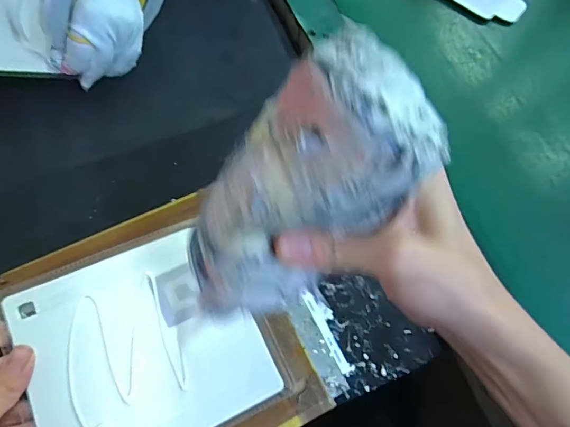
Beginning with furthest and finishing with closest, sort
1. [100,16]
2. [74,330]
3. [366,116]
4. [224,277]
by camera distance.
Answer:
[100,16] → [74,330] → [224,277] → [366,116]

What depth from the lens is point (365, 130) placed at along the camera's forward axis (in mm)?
143

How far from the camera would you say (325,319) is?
370 mm

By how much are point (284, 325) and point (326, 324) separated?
2.91 inches

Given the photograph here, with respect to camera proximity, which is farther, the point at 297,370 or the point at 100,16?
the point at 100,16

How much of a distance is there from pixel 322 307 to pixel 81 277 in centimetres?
20.5

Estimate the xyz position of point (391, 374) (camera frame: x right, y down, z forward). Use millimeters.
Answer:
(93, 141, 354)

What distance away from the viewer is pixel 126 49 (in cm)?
40.7

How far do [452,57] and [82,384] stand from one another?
0.481 m

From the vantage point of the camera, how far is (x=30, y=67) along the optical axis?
40.4 cm

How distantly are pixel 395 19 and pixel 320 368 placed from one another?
39.6 centimetres

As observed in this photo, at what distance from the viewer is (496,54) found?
1.511 feet

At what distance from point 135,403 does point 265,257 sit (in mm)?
169

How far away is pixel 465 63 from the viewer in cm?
46.0

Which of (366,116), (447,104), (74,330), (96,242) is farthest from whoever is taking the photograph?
(447,104)

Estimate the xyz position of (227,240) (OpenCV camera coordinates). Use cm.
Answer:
(-2.7, 1.2, 18.5)

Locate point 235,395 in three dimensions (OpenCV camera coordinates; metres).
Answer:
(-0.035, 0.130, 0.288)

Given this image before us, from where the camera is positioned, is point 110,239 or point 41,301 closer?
point 41,301

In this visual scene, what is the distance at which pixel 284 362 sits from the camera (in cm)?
29.9

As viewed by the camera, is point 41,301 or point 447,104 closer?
point 41,301

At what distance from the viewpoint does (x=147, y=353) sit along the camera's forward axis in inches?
11.49

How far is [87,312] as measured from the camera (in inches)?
11.64

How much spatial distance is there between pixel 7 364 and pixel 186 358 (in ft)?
0.377
